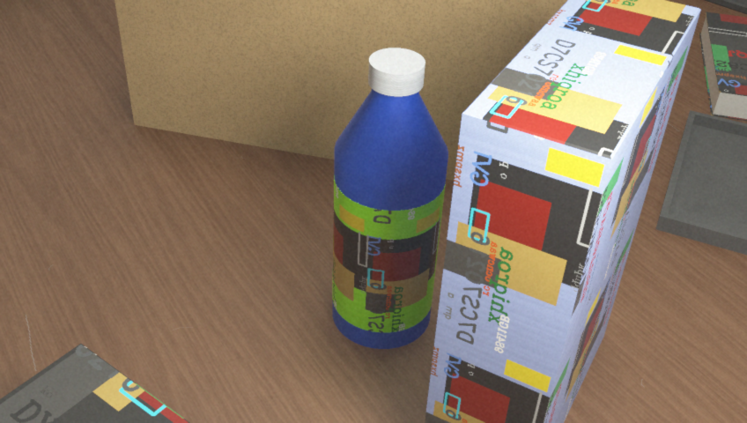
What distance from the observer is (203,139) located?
2.354 feet

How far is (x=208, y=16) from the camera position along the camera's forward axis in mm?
649

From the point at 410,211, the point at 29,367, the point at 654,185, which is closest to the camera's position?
the point at 410,211

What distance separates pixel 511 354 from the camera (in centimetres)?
38.0

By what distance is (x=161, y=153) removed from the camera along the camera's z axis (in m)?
0.70

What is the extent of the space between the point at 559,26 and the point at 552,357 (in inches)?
5.92

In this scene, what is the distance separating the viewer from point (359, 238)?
1.589ft

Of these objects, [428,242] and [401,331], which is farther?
[401,331]

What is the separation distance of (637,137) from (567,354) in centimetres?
10.7

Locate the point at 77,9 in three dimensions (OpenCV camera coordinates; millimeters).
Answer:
(-322, -219, 910)

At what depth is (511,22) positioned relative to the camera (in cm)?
59.3

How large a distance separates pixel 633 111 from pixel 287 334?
29.0 centimetres

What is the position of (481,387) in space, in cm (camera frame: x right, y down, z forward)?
(5.2, 8.4, 40.2)

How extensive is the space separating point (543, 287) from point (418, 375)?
7.38 inches

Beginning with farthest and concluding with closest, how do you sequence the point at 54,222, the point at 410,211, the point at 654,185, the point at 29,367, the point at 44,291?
the point at 654,185 > the point at 54,222 > the point at 44,291 > the point at 29,367 > the point at 410,211

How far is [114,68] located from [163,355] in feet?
1.26

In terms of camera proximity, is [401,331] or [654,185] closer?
[401,331]

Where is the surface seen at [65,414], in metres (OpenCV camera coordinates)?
(-0.150, 0.099, 0.409)

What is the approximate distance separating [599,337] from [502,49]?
218 millimetres

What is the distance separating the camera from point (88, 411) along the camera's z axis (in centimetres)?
41.1

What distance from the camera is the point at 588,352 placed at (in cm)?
48.7

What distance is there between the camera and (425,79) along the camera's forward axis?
63.6cm

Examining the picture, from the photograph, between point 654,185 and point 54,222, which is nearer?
point 54,222
